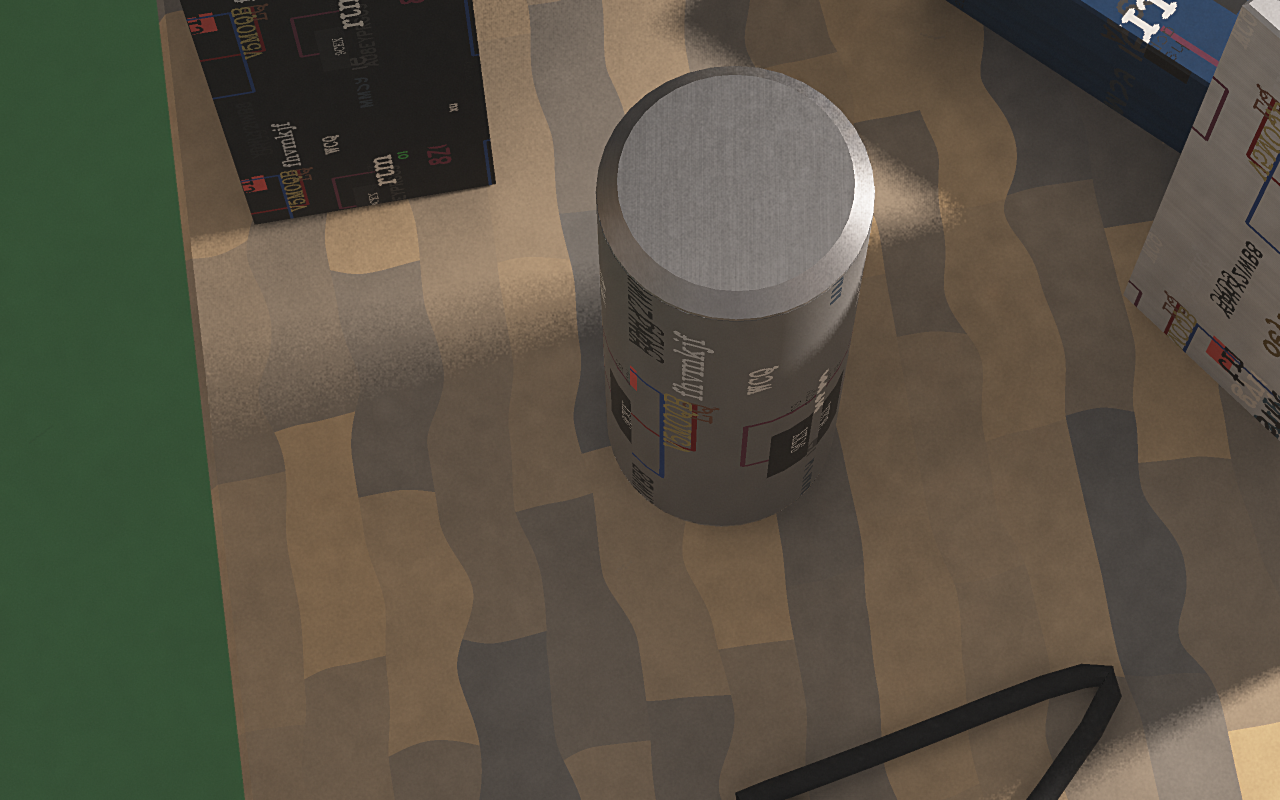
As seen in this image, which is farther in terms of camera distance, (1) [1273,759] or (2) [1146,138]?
(2) [1146,138]

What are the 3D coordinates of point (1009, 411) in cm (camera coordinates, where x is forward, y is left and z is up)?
(64.4, -8.7, -0.3)

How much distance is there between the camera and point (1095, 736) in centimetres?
61.2

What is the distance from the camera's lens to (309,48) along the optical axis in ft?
1.921

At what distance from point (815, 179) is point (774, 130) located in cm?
1.3

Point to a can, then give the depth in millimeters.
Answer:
(729, 288), 510 millimeters

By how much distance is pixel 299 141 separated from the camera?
625mm

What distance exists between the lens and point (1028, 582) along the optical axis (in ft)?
2.065

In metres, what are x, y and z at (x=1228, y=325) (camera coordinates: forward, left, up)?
(0.620, -0.133, 0.017)

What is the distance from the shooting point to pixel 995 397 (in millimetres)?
645

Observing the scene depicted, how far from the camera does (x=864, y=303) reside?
0.654 meters

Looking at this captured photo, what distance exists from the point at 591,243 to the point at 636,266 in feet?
0.480

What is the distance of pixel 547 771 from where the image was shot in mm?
614

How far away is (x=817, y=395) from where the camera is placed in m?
0.571

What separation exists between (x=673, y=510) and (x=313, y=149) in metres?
0.117

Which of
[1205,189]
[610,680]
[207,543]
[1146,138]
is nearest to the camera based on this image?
[1205,189]

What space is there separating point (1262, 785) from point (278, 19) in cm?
27.4

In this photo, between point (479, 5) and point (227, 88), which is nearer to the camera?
point (227, 88)
